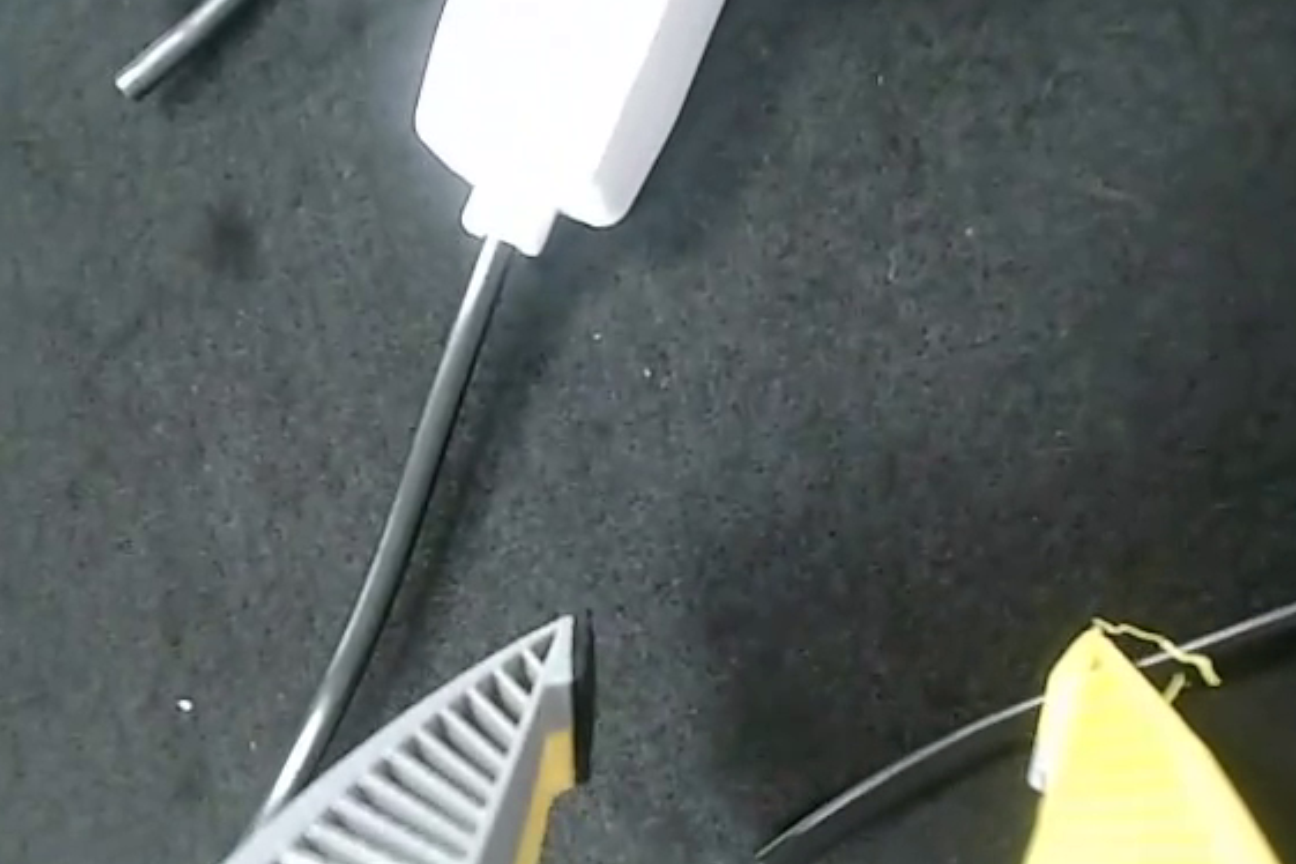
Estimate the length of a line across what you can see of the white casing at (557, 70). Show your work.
True span: about 3.2 cm
Edges: (440, 24), (674, 116)
Span in the image = sqrt((674 - 440)^2 + (116 - 24)^2) = 251 px
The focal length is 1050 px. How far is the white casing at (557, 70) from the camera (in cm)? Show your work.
Distance from the camera = focal length * true span / span in the image = 1050 * 3.2 / 251 = 13.4 cm
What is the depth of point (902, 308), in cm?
13.4
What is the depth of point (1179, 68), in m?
0.13
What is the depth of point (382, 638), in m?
0.15
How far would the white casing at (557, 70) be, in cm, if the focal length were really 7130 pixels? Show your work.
Distance from the camera = focal length * true span / span in the image = 7130 * 3.2 / 251 = 90.9 cm
